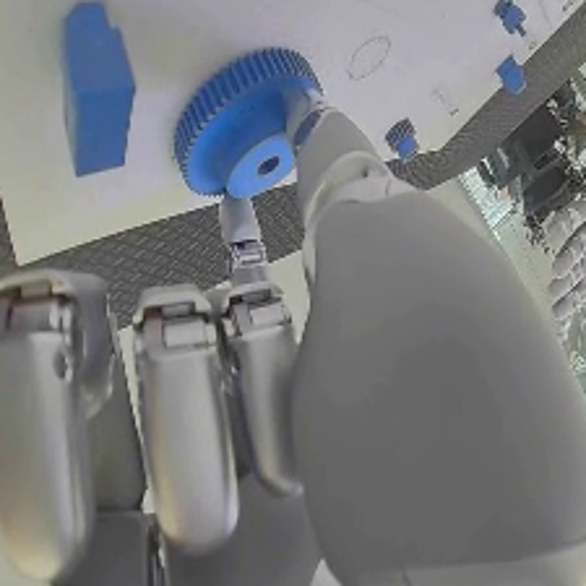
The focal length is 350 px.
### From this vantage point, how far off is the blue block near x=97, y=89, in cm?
5.2 cm

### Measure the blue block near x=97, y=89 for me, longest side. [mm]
30 mm

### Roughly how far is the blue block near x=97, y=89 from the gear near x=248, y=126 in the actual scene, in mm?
64 mm

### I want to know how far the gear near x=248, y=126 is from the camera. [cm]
11.4 cm

